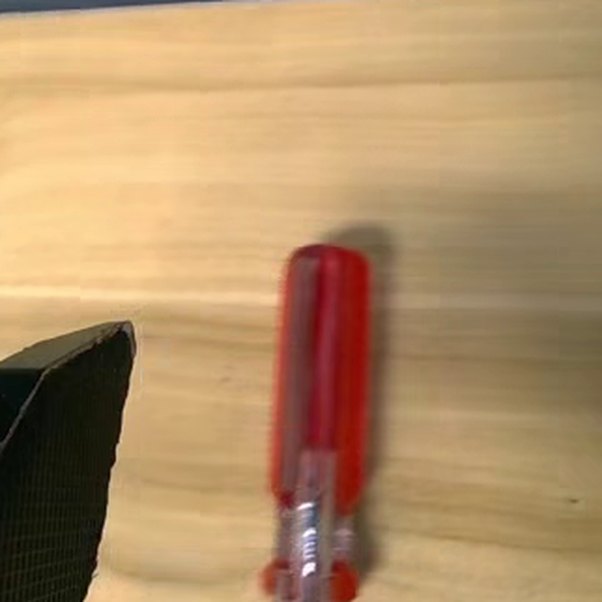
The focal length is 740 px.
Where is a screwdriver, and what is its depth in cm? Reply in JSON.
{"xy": [322, 395], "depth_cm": 18.1}
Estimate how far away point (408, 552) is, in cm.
18.3
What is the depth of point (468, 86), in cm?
21.8
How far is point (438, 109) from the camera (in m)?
0.22
